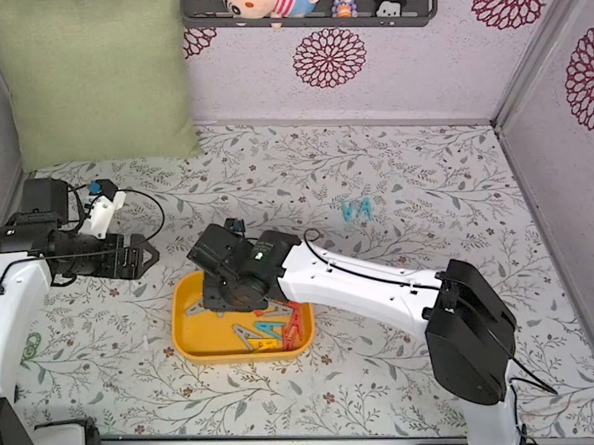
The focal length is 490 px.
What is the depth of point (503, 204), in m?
1.09
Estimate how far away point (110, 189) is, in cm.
77.0
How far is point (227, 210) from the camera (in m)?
1.08
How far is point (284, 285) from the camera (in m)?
0.59
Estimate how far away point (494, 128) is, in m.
1.26
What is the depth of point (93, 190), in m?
0.76
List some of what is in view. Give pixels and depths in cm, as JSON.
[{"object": "small blue rabbit figure", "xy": [345, 4], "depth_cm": 92.0}, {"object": "black white mouse figure", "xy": [385, 7], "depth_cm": 93.6}, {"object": "green cushion", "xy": [97, 74], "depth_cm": 99.0}]
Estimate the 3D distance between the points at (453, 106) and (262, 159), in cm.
51.8
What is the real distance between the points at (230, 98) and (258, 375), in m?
0.67
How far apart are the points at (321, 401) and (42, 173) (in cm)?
78.0
